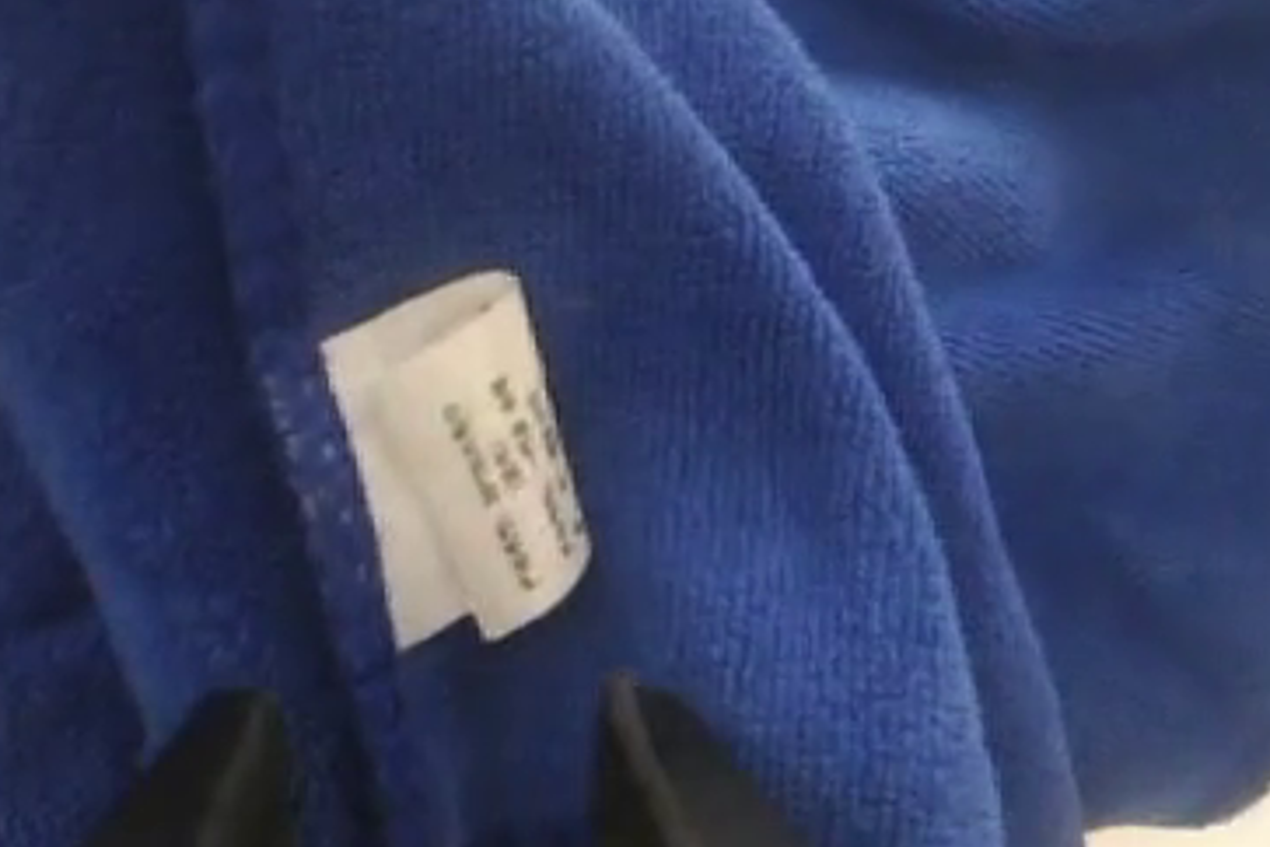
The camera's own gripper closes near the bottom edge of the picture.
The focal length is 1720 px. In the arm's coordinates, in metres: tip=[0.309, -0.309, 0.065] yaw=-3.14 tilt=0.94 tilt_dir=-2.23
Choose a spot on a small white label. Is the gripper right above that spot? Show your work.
Small white label: at (477, 453)
Going straight down, the gripper lands at: (308, 826)
Error right in the picture: about 0.005 m
Error up in the picture: about 0.028 m
Picture right, in the arm's axes = (cos(yaw), sin(yaw)) = (cos(-3.14), sin(-3.14)) = (-1.000, -0.002)
Picture up, in the arm's axes = (-sin(yaw), cos(yaw)) = (0.002, -1.000)
Move = error right * picture right + error up * picture up = 0.005 * (-1.000, -0.002) + 0.028 * (0.002, -1.000) = (-0.005, -0.028) m
Goal = tip + move = (0.309, -0.309) + (-0.005, -0.028) = (0.304, -0.337) m
Length of the move = sqrt((-0.005)^2 + (-0.028)^2) = 0.028 m
Lined up (within 0.02 m)? 0.028 >= 0.02, so no
